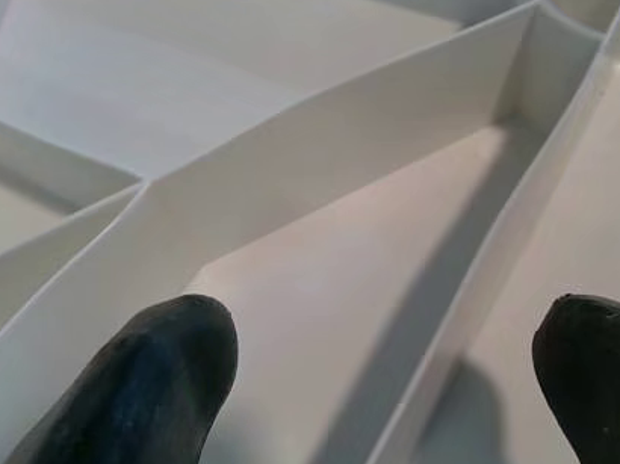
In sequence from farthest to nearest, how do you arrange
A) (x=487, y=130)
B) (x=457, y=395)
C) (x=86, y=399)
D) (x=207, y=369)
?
1. (x=487, y=130)
2. (x=457, y=395)
3. (x=207, y=369)
4. (x=86, y=399)

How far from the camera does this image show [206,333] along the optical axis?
0.296 ft

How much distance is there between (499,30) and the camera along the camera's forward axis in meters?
0.158

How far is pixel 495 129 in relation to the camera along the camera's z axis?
0.182 metres

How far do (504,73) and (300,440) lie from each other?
0.111 meters

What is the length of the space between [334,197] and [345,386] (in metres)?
0.058

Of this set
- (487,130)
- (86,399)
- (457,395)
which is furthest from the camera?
(487,130)

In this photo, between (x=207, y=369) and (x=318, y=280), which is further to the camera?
(x=318, y=280)

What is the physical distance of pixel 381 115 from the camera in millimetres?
162

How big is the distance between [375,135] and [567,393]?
0.304 feet

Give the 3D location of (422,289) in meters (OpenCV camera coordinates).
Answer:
(0.028, 0.015, 0.152)

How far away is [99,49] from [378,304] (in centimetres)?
14.7

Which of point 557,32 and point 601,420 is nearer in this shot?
point 601,420

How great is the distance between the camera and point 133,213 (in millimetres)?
136

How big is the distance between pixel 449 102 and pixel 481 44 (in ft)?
0.056

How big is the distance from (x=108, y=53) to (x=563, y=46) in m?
0.154

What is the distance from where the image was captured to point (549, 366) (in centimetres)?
9.7

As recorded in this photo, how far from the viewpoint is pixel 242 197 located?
0.517 feet

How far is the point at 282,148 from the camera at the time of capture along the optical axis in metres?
0.153

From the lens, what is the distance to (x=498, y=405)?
12.7cm

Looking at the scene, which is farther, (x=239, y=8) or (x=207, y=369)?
(x=239, y=8)

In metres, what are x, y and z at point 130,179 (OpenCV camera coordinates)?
(-0.042, -0.012, 0.147)

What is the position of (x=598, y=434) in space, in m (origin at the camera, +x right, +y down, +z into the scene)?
(0.040, 0.028, 0.081)
